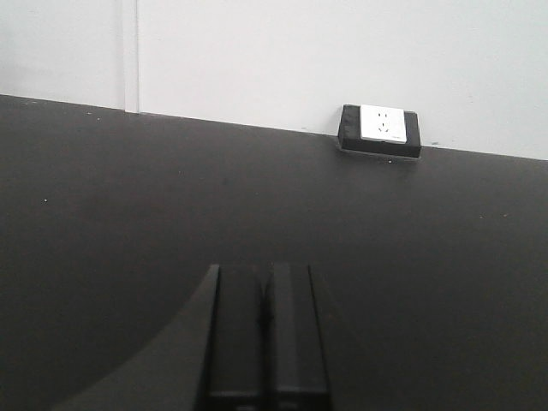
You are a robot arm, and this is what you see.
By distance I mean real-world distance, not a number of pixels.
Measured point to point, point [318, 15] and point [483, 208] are 43.9 centimetres apart.
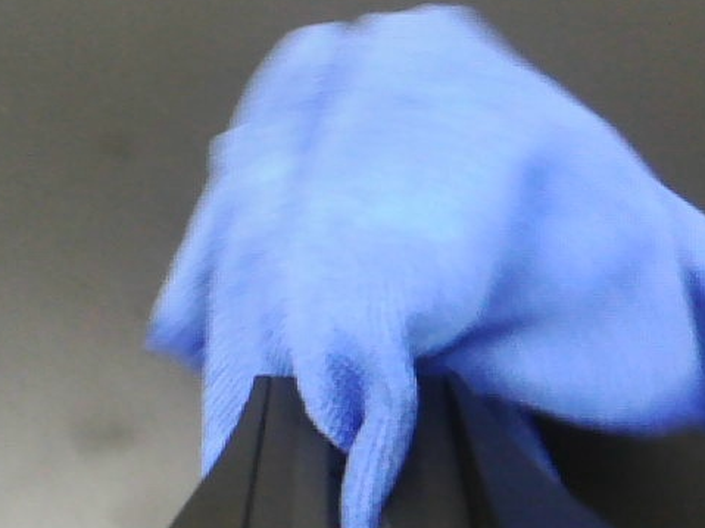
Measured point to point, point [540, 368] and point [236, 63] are 12.3 centimetres apart.
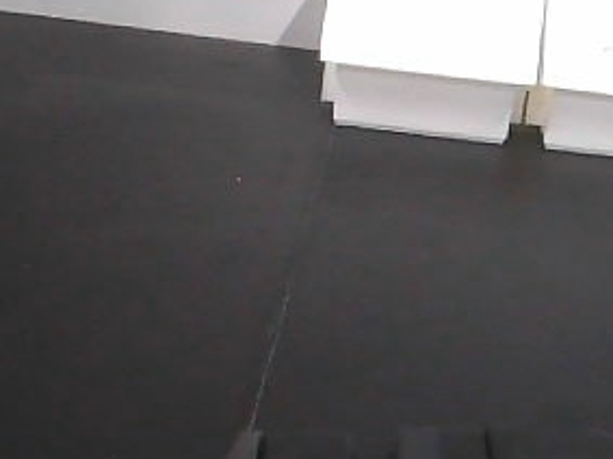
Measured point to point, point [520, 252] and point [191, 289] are 19.5 centimetres apart.
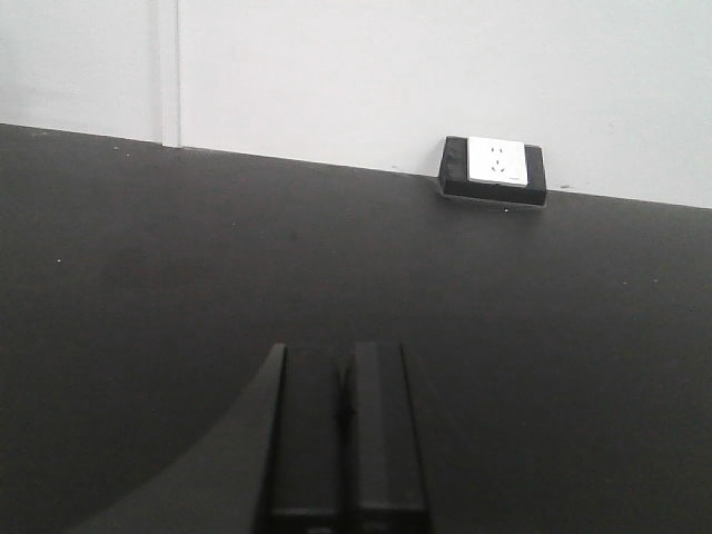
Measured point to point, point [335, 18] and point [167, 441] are 64.4 centimetres apart.
